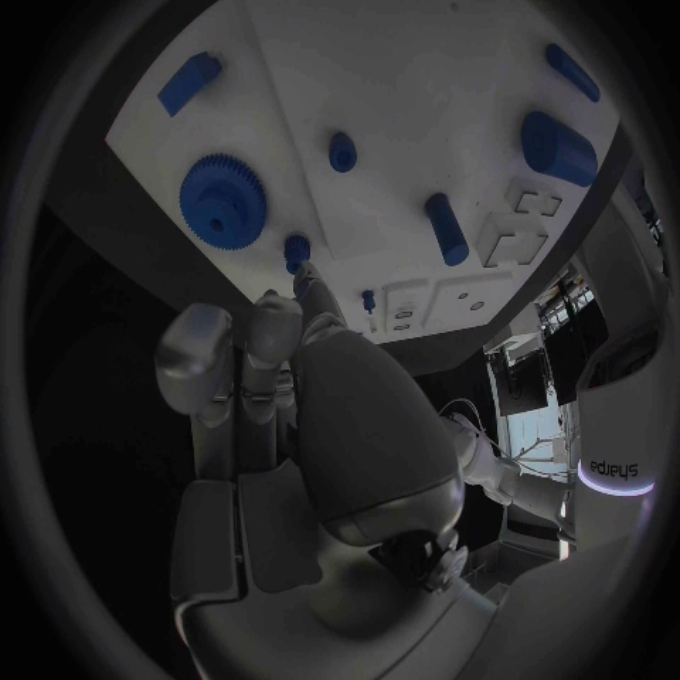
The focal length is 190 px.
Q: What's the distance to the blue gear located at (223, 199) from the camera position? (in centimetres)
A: 9.0
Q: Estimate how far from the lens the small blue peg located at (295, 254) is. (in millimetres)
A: 138
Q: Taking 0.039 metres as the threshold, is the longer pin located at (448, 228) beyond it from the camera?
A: yes
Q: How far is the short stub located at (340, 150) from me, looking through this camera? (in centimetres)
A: 7.1
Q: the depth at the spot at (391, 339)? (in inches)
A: 13.6
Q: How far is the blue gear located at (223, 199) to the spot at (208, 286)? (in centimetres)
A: 12.7
